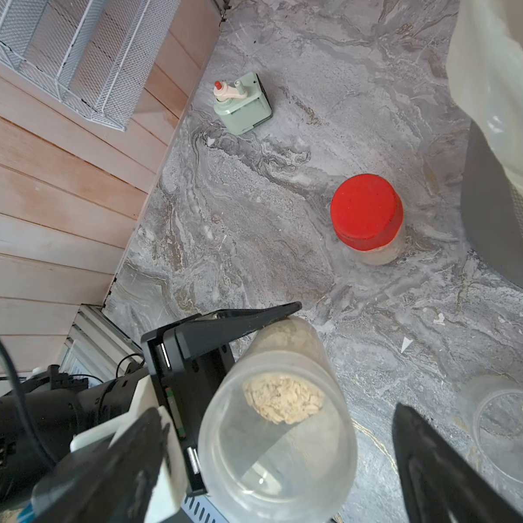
1. Left or right of the claw is the red lid @ (366, 208)?
right
2. how much further forward from the fingertips to the red lid @ (366, 208)
Report lengths in inches. Number only.
8.4
